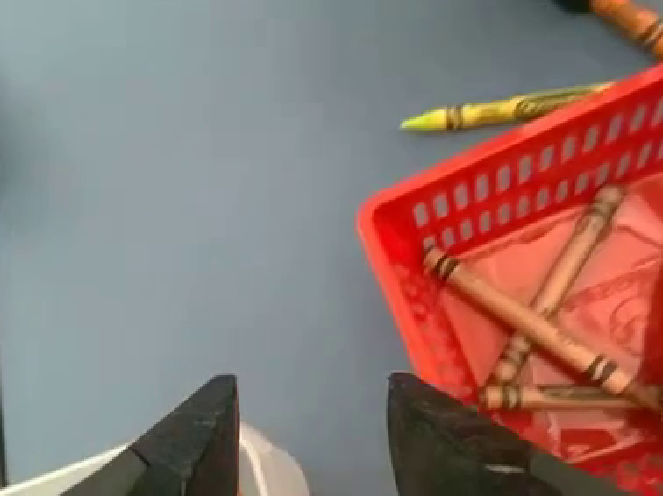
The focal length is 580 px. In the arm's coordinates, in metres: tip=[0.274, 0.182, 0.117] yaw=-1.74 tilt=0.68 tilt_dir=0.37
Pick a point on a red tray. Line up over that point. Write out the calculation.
Red tray: at (618, 291)
Going straight down, the gripper lands at: (413, 417)
Error right in the picture ≈ 0.073 m
Error up in the picture ≈ 0.043 m
Picture right, in the arm's axes = (cos(yaw), sin(yaw)) = (cos(-1.74), sin(-1.74)) = (-0.168, -0.986)
Picture up, in the arm's axes = (-sin(yaw), cos(yaw)) = (0.986, -0.168)
Move = error right × picture right + error up × picture up = 0.073 × (-0.168, -0.986) + 0.043 × (0.986, -0.168) = (0.030, -0.079) m
Target = tip + move = (0.274, 0.182) + (0.030, -0.079) = (0.304, 0.103) m
Length of the move = √(0.030² + (-0.079)²) = 0.085 m
Lined up already (within 0.02 m)? 0.085 ≥ 0.02, so no
